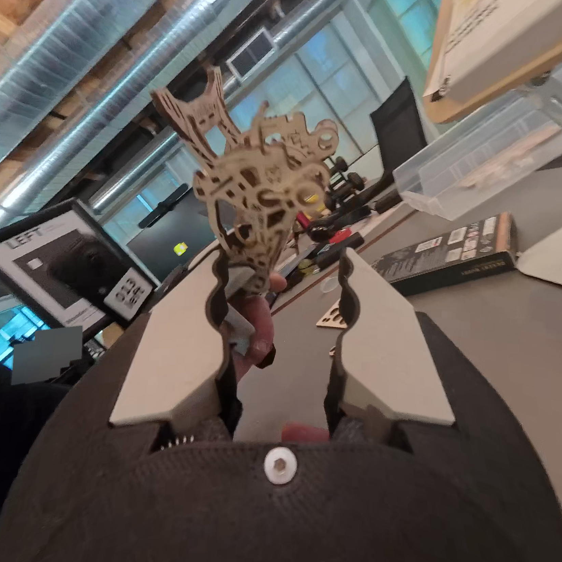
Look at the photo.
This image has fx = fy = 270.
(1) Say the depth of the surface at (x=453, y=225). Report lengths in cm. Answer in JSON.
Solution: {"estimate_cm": 42.9}
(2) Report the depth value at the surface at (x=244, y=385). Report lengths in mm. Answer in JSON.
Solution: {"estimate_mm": 448}
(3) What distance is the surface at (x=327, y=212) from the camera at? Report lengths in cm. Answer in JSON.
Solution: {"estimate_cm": 163.6}
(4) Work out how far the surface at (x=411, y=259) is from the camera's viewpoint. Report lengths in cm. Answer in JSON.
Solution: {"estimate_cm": 36.1}
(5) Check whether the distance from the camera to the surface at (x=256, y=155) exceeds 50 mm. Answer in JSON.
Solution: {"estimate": true}
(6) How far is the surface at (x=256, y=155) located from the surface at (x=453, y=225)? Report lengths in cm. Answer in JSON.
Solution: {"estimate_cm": 42.7}
